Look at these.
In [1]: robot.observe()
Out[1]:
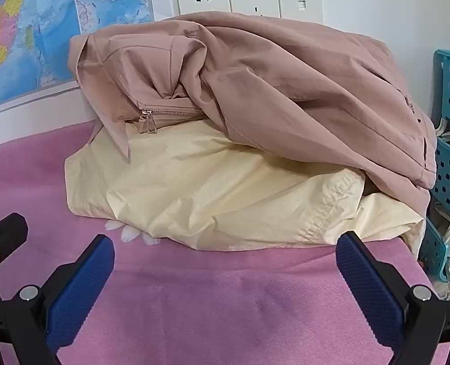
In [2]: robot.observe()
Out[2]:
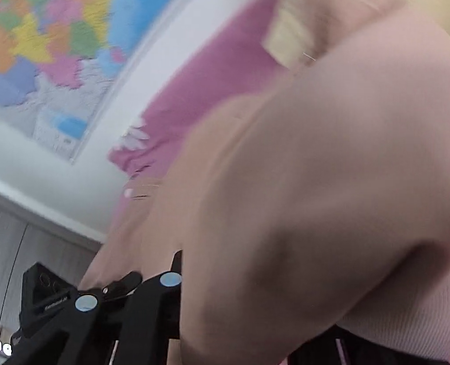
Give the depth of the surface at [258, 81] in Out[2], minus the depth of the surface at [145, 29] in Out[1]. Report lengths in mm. 85 mm
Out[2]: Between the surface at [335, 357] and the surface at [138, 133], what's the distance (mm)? About 585 mm
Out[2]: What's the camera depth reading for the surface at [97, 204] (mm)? About 1018 mm
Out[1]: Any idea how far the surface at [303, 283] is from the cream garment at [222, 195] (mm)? About 120 mm
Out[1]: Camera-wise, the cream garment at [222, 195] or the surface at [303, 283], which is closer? The surface at [303, 283]
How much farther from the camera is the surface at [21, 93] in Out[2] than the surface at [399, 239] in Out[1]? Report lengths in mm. 278 mm
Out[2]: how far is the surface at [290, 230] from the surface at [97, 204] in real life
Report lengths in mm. About 1098 mm
